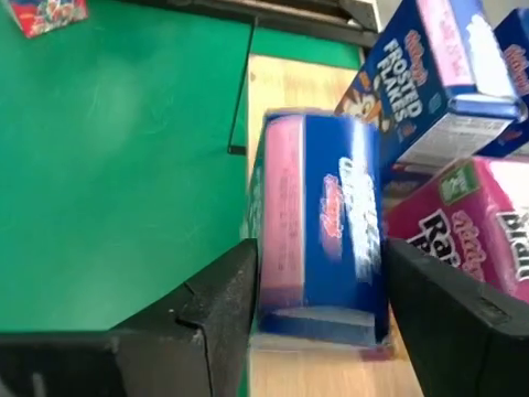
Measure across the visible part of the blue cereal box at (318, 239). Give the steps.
Actual size ~ 6.9 cm
Endpoints: (314, 110), (322, 341)
Size in pixels = sqrt((322 - 314)**2 + (341 - 110)**2) = 231 px
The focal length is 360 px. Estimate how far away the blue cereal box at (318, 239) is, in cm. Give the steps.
Distance from the camera = focal length * actual size / size in pixels = 360 * 6.9 / 231 = 10.8 cm
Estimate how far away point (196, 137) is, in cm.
41.0
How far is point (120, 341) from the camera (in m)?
0.037
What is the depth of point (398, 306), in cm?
9.5
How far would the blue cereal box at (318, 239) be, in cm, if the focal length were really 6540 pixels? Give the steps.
Distance from the camera = focal length * actual size / size in pixels = 6540 * 6.9 / 231 = 195.4 cm
